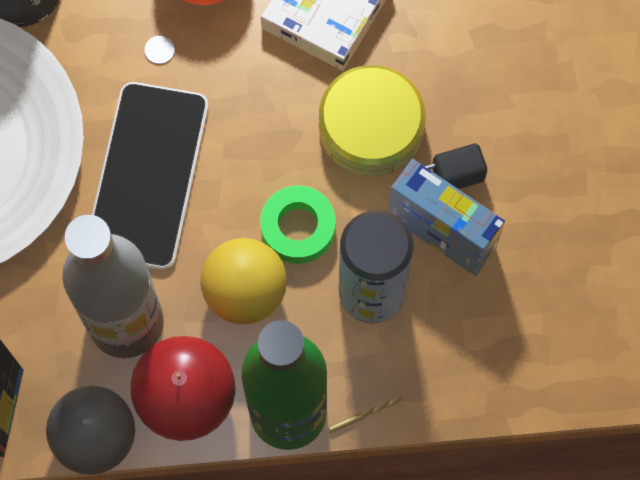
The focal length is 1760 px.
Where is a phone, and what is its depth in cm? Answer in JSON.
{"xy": [151, 168], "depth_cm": 141.0}
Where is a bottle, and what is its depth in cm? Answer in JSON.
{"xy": [285, 387], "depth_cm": 119.0}
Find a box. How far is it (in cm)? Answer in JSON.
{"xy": [445, 217], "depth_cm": 132.7}
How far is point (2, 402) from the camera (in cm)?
131.3
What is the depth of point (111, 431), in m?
1.296
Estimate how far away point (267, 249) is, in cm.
134.4
